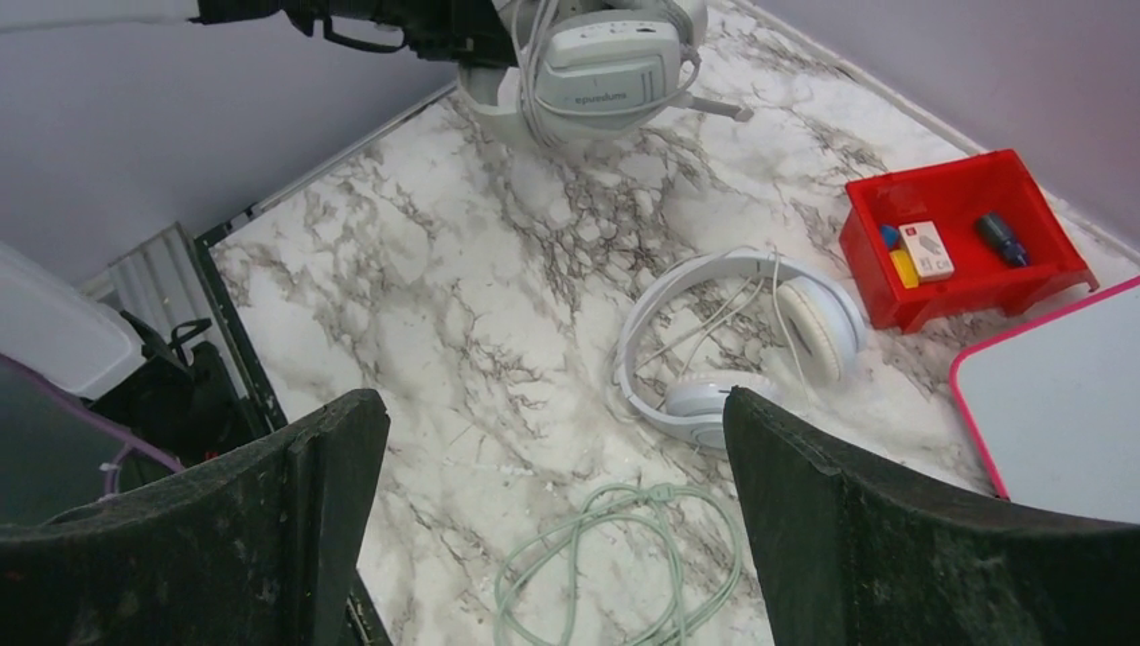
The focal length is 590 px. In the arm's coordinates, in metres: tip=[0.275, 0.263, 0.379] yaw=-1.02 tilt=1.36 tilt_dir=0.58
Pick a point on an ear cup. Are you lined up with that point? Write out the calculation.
Ear cup: pixel (813, 315)
Spot straight below the gripper: (638, 562)
Offset right in the picture ≈ 0.151 m
Offset up in the picture ≈ 0.167 m
Picture right, in the arm's axes = (cos(yaw), sin(yaw)) = (cos(-1.02), sin(-1.02)) = (0.523, -0.852)
Picture up, in the arm's axes = (-sin(yaw), cos(yaw)) = (0.852, 0.523)
Move = offset right × picture right + offset up × picture up = 0.151 × (0.523, -0.852) + 0.167 × (0.852, 0.523) = (0.221, -0.041) m
Target = tip + move = (0.275, 0.263) + (0.221, -0.041) = (0.496, 0.222) m
Distance to move = √(0.221² + (-0.041)²) = 0.225 m
Lined up (within 0.02 m)? 0.225 ≥ 0.02, so no
